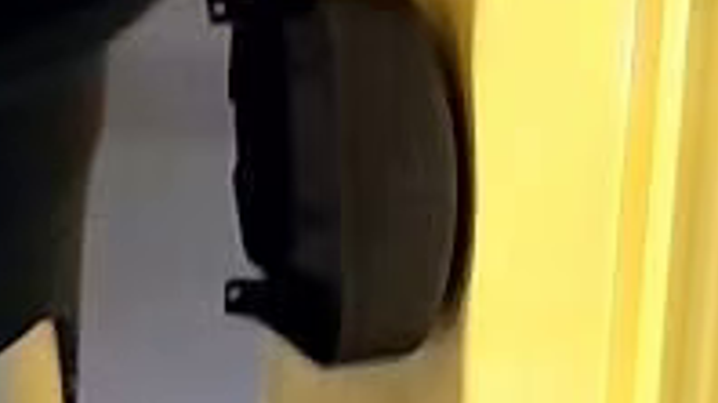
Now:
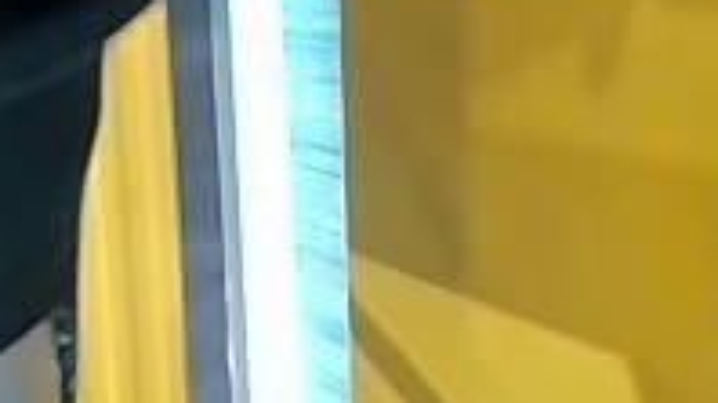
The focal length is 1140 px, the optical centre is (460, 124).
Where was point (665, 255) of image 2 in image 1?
out of view
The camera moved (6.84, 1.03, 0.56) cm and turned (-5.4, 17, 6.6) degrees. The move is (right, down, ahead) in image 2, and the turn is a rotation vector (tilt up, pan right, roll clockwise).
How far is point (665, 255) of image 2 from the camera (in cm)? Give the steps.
Same point in image 1: out of view, so can't triangulate
Depth by eye ≈ 53.9 cm
